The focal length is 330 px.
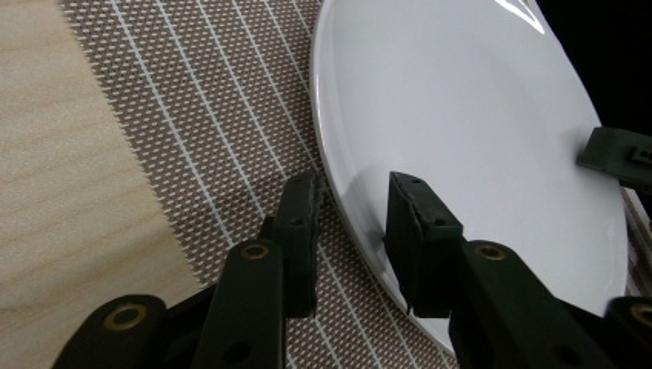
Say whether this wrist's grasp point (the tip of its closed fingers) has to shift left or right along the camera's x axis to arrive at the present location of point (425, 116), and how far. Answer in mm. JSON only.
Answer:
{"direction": "right", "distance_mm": 35}

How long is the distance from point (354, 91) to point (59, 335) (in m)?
0.109

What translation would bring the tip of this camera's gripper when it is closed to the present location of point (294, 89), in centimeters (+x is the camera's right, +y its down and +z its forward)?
(-2.1, -4.2, 0.9)

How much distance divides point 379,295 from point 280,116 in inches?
2.90

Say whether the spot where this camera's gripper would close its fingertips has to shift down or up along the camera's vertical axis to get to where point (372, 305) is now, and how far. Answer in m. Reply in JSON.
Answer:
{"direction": "down", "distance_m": 0.035}

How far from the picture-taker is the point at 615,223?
7.51 inches

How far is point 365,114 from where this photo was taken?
4.84 inches

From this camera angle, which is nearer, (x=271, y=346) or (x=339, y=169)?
(x=271, y=346)

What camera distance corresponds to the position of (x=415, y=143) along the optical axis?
0.141 meters

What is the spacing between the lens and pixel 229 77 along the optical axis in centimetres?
11.3

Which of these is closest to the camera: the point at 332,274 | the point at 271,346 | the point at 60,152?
the point at 271,346

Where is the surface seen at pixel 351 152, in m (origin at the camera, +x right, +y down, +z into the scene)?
(0.008, -0.011, 0.111)

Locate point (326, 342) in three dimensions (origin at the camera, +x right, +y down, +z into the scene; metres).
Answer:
(0.000, 0.050, 0.106)

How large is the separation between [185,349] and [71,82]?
7.8 centimetres

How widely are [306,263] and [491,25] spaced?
186 mm

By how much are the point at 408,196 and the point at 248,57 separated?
0.076m

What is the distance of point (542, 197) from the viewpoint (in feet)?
0.583

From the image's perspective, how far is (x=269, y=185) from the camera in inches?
4.34

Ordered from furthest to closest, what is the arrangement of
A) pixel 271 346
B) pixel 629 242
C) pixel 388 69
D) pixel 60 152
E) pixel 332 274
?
pixel 629 242 > pixel 388 69 > pixel 332 274 > pixel 60 152 > pixel 271 346

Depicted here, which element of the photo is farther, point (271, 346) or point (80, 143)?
point (80, 143)

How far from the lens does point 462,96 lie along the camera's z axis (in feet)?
0.553

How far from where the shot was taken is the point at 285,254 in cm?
7.3

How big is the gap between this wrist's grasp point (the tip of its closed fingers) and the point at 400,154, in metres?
0.033

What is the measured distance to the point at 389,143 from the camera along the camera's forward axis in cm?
13.0

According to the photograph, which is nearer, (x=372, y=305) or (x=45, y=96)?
(x=45, y=96)

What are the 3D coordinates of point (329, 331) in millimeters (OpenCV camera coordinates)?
(1, 47, 108)

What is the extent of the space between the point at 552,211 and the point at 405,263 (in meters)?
0.140
